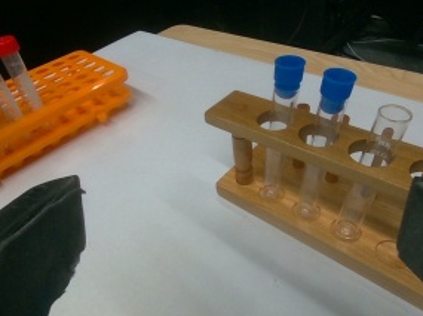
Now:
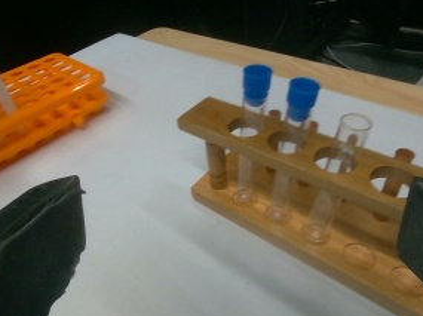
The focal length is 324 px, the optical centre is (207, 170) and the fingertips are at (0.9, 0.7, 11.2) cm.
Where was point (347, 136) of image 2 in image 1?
[382, 129]
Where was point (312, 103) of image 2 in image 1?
[348, 94]
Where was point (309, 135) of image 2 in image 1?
[342, 128]
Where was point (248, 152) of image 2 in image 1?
[278, 145]
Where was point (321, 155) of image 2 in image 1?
[355, 148]
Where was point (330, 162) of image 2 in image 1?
[364, 156]
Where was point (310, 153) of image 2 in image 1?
[344, 146]
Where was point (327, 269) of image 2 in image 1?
[358, 267]
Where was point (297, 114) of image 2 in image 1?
[331, 106]
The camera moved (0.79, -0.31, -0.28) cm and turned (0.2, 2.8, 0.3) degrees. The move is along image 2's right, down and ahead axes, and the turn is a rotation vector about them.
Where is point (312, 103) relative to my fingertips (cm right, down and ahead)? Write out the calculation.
In image 1: (348, 94)
Lens distortion: small
With the camera's turn undone = (348, 94) rotated by (-0.2, -2.8, -0.3) degrees = (329, 96)
Disparity in x = 329 - 312 = 17 px
Pixels from centre = 329 - 207 = 122 px
Depth = (focal length × move right - pixels from centre × move ahead) / disparity = (324 × 0.79 - 122 × (-0.28)) / 17 = (255.96 - (-34.16)) / 17 = 290.12 / 17 = 17.1 cm
Right of the camera = (x - centre x) × depth / focal length = (312 - 207) × 17.1 / 324 = 5.5 cm
Down from the camera = (y - centre y) × depth / focal length = (103 - 170) × 17.1 / 324 = -3.5 cm
From the fingertips = (right, down, depth) - fingertips = (5.5, -3.5, 17.1) - (0.9, 0.7, 11.2) = (4.6, -4.2, 5.9) cm
Between the fingers? no
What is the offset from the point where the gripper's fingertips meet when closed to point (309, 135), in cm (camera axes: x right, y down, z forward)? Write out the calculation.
In image 1: (342, 128)
Lens distortion: small
With the camera's turn undone = (342, 128) rotated by (-0.2, -2.8, -0.3) degrees = (324, 129)
Disparity in x = 324 - 309 = 15 px
Pixels from centre = 324 - 207 = 117 px
Depth = (focal length × move right - pixels from centre × move ahead) / disparity = (324 × 0.79 - 117 × (-0.28)) / 15 = (255.96 - (-32.76)) / 15 = 288.72 / 15 = 19.2 cm
Right of the camera = (x - centre x) × depth / focal length = (309 - 207) × 19.2 / 324 = 6.0 cm
Down from the camera = (y - centre y) × depth / focal length = (135 - 170) × 19.2 / 324 = -2.1 cm
From the fingertips = (right, down, depth) - fingertips = (6.0, -2.1, 19.2) - (0.9, 0.7, 11.2) = (5.1, -2.8, 8.0) cm
Between the fingers? no
